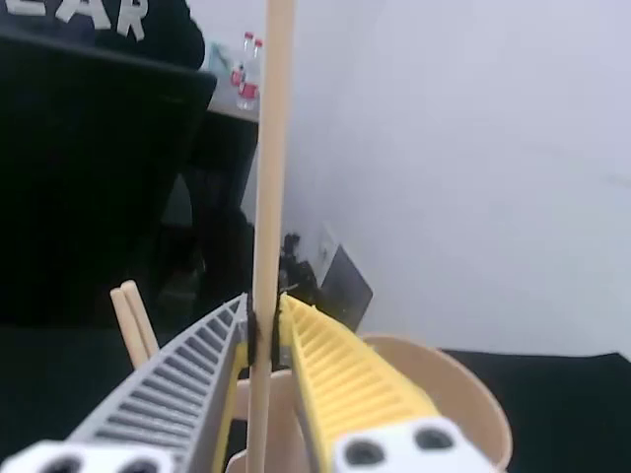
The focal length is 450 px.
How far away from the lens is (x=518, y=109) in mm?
679

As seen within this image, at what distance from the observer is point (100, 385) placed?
1.179 feet

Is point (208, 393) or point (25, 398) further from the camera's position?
point (25, 398)

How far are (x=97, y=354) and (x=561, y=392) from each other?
485 mm

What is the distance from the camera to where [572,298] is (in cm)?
58.1

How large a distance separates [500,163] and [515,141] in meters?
0.039

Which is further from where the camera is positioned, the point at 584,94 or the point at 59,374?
the point at 584,94

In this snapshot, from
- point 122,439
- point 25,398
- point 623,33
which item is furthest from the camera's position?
point 623,33

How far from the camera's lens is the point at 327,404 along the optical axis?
0.088m

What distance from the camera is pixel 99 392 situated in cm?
35.3

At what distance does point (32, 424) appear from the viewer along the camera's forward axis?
31.4 cm

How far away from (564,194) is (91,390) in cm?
59.5

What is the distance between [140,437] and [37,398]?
32.0 cm

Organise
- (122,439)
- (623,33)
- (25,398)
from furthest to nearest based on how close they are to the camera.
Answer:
(623,33) → (25,398) → (122,439)

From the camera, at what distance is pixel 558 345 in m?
0.595

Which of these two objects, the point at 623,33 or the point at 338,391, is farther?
the point at 623,33

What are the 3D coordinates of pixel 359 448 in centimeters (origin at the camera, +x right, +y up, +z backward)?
(0.9, -3.6, -7.4)

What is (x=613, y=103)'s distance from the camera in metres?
0.546

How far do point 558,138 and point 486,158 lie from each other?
12.5 cm

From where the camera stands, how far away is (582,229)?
0.575 metres

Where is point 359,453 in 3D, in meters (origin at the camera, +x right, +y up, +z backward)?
(0.009, -0.037, -0.074)

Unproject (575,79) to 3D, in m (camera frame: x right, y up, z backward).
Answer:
(0.358, 0.201, -0.595)

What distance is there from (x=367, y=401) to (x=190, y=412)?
0.110 feet
